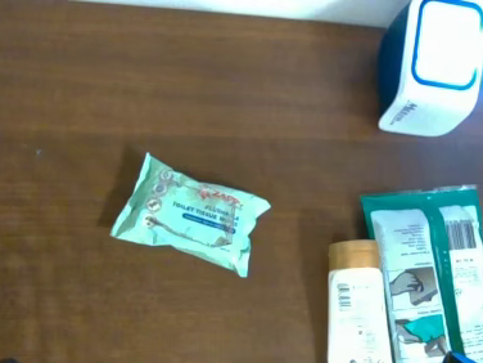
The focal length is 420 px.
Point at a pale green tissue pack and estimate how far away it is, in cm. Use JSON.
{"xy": [194, 216], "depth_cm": 36.9}
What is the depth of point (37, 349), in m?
0.36
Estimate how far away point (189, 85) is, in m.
0.44
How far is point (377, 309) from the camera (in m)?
0.38
